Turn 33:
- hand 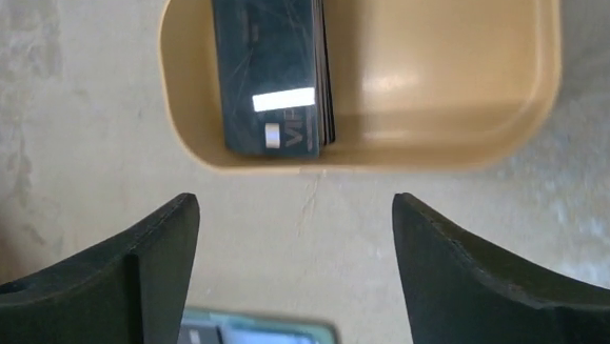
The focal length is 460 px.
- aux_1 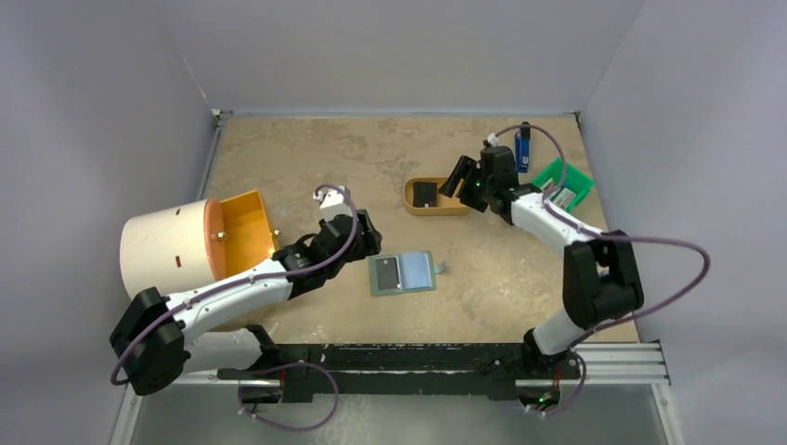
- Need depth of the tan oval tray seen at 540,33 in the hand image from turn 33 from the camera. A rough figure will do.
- 182mm, roughly.
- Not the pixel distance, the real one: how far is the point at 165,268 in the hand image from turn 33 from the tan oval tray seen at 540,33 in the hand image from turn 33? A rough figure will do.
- Straight line: 167mm.
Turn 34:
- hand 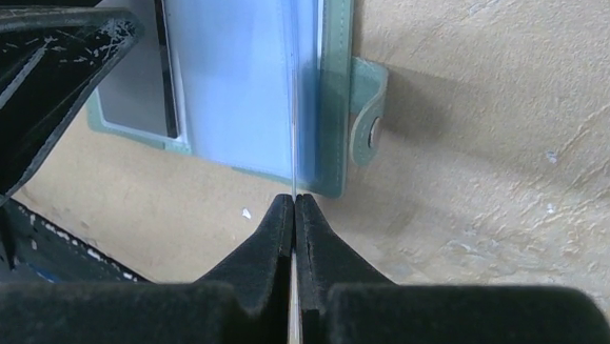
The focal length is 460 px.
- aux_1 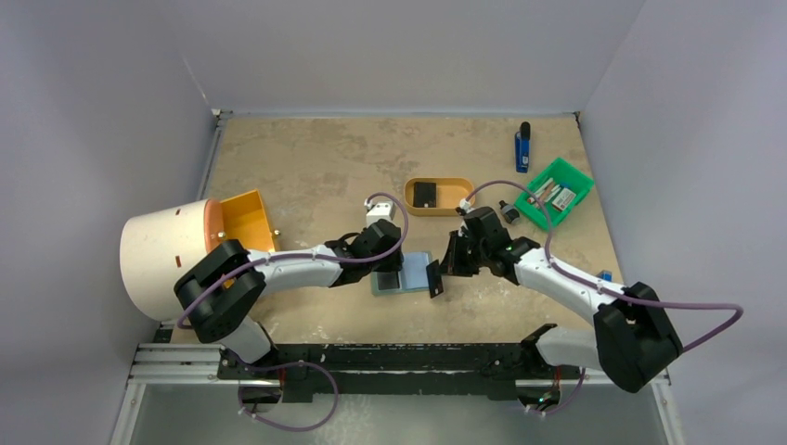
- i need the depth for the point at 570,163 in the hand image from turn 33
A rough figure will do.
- I'd estimate 194mm.
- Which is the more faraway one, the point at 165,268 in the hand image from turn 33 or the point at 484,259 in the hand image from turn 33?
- The point at 165,268 in the hand image from turn 33 sits farther back.
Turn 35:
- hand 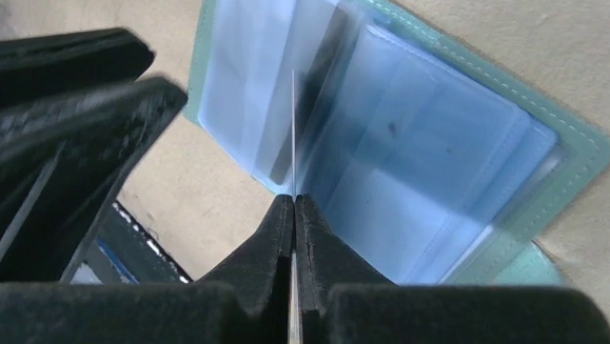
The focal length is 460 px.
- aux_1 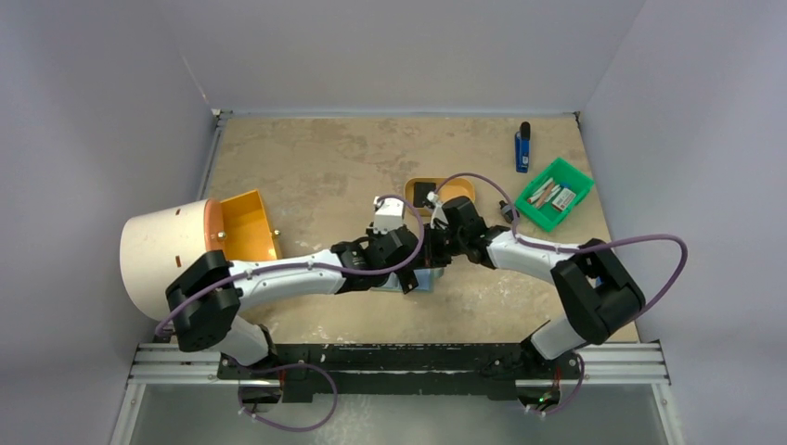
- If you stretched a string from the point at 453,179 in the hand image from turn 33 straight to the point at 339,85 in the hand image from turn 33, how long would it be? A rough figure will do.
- Around 73mm, point to point.
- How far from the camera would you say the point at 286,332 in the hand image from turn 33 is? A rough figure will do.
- The point at 286,332 in the hand image from turn 33 sits about 292mm away.
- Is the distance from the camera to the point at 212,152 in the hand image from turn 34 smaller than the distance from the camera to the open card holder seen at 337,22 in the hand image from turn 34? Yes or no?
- no
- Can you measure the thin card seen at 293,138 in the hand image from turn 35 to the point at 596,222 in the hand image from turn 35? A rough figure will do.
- They're about 110mm apart.
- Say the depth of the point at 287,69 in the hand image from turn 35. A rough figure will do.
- Depth: 179mm.
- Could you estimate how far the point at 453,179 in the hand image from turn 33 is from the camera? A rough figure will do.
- 221mm or so.
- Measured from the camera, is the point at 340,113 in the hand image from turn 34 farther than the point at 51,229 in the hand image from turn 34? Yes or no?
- no
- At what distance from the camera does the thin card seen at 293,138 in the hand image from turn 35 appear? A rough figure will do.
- I'd say 190mm.
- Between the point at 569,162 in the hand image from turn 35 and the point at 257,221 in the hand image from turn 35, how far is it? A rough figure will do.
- Roughly 153mm in a straight line.
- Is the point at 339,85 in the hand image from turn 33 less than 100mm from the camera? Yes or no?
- no
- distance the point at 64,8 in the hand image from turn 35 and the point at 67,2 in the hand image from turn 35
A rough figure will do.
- 7mm or so.
